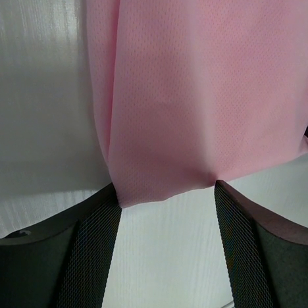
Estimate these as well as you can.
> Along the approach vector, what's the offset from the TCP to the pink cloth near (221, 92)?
About 1.2 inches, forward only.
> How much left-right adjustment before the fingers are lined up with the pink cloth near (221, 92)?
1.1 inches right, more or less.
